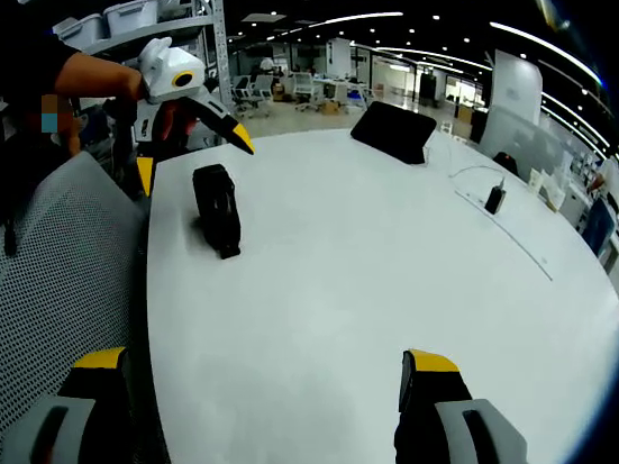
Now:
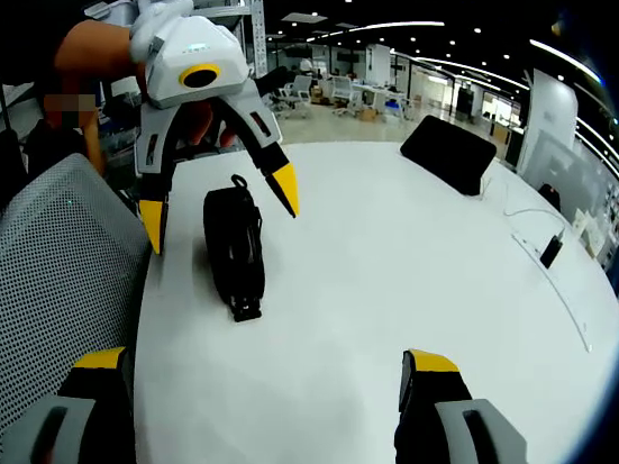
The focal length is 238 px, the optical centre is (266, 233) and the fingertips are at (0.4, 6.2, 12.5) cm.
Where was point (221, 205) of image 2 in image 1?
[205, 177]
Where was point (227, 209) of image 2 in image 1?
[209, 177]
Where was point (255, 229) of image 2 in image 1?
[230, 190]
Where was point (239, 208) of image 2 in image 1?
[216, 176]
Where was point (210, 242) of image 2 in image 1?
[199, 205]
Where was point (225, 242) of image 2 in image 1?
[210, 197]
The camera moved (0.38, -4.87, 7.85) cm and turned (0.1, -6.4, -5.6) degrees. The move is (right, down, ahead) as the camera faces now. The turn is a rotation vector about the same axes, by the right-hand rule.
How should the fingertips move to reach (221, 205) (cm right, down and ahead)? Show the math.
In image 1: (205, 177)
Lens distortion: too large to triangulate
Estimated depth ≈ 20.4 cm
Right of the camera = (x - centre x) * depth / focal length = (221 - 266) * 20.4 / 238 = -3.9 cm
Down from the camera = (y - centre y) * depth / focal length = (205 - 233) * 20.4 / 238 = -2.4 cm
Offset = (right, down, depth) - fingertips = (-3.9, -2.4, 20.4) - (0.4, 6.2, 12.5) = (-4.3, -8.6, 7.9) cm
Between the fingers? no
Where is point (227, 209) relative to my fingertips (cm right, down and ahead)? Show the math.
In image 1: (209, 177)
Lens distortion: too large to triangulate
Estimated depth ≈ 20.0 cm
Right of the camera = (x - centre x) * depth / focal length = (227 - 266) * 20.0 / 238 = -3.3 cm
Down from the camera = (y - centre y) * depth / focal length = (209 - 233) * 20.0 / 238 = -2.0 cm
Offset = (right, down, depth) - fingertips = (-3.3, -2.0, 20.0) - (0.4, 6.2, 12.5) = (-3.7, -8.2, 7.5) cm
Between the fingers? no
